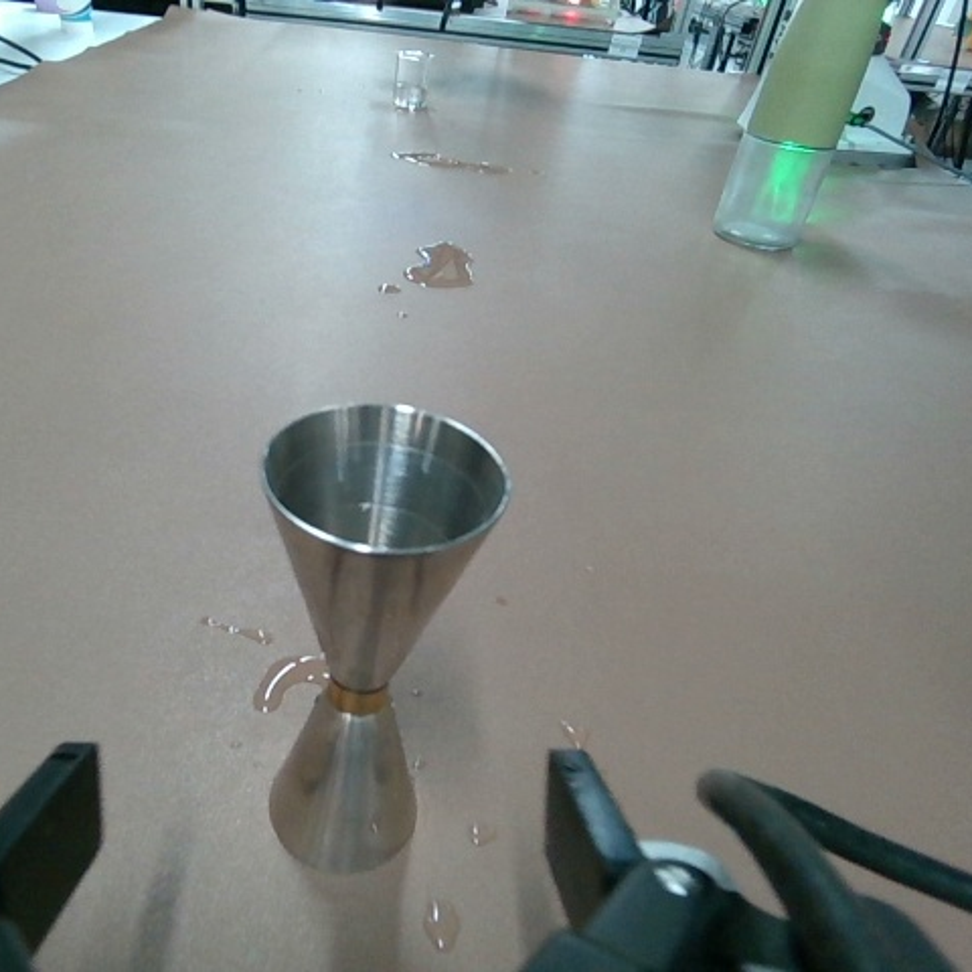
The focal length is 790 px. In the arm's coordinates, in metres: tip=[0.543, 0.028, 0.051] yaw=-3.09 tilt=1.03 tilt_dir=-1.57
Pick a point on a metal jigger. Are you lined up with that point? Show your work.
Metal jigger: pixel (387, 495)
Spot straight below the gripper: (317, 917)
Gap right in the image ≈ 0.011 m
Gap up in the image ≈ 0.044 m
Image right, in the arm's axes = (cos(yaw), sin(yaw)) = (cos(-3.09), sin(-3.09)) = (-0.999, -0.052)
Image up, in the arm's axes = (-sin(yaw), cos(yaw)) = (0.052, -0.999)
Move = gap right × image right + gap up × image up = 0.011 × (-0.999, -0.052) + 0.044 × (0.052, -0.999) = (-0.009, -0.045) m
New position = tip + move = (0.543, 0.028) + (-0.009, -0.045) = (0.534, -0.017) m
Distance to move = √((-0.009)² + (-0.045)²) = 0.046 m
Lined up (within 0.02 m)? 0.046 ≥ 0.02, so no
